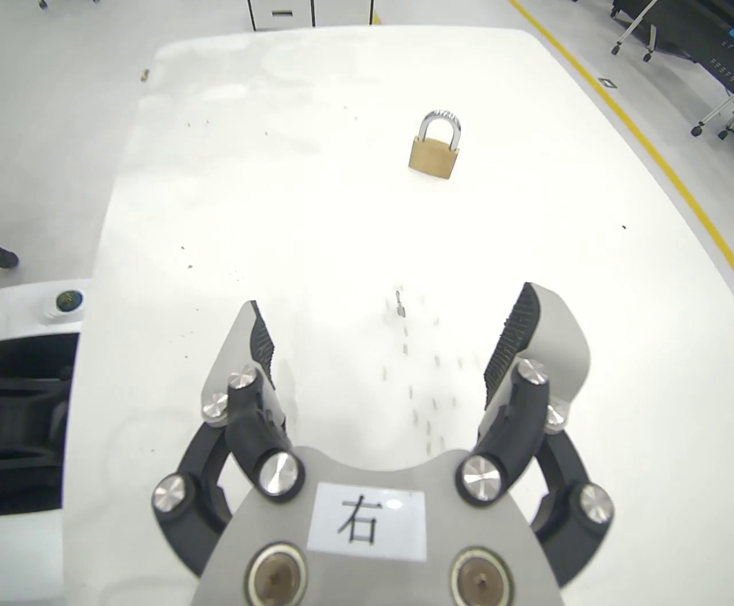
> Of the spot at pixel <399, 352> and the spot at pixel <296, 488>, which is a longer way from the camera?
The spot at pixel <399, 352>.
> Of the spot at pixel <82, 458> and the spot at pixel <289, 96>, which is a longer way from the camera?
The spot at pixel <289, 96>.
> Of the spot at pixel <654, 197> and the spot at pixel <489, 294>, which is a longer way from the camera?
The spot at pixel <654, 197>.
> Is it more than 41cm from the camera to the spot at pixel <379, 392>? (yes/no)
No.
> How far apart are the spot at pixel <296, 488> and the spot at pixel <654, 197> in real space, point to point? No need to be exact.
Approximately 43cm.
